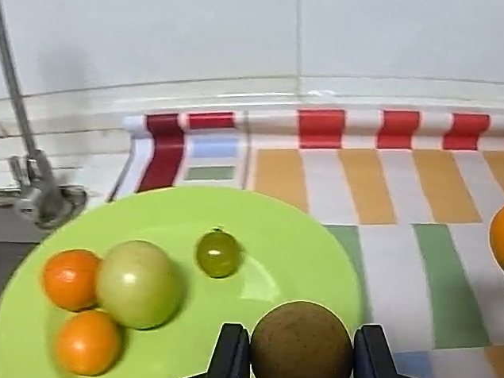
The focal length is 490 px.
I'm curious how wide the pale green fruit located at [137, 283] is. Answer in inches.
2.0 in
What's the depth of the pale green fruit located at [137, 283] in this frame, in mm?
248 mm
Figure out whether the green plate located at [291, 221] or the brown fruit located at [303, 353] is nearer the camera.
the brown fruit
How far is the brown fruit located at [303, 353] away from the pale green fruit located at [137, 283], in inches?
6.3 in
